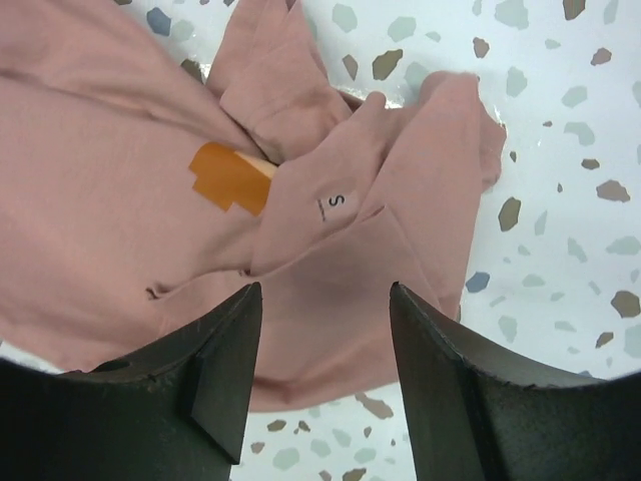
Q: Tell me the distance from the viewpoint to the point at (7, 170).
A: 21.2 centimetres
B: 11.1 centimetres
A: A
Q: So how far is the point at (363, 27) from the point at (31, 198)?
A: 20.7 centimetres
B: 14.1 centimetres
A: A
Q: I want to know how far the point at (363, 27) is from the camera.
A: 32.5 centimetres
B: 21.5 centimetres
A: B
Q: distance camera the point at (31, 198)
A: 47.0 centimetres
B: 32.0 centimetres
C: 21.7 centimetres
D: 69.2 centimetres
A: C
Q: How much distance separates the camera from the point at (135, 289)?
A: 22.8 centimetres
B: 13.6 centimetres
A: A
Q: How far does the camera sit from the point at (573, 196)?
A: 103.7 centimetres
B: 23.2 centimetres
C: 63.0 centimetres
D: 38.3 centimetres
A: B
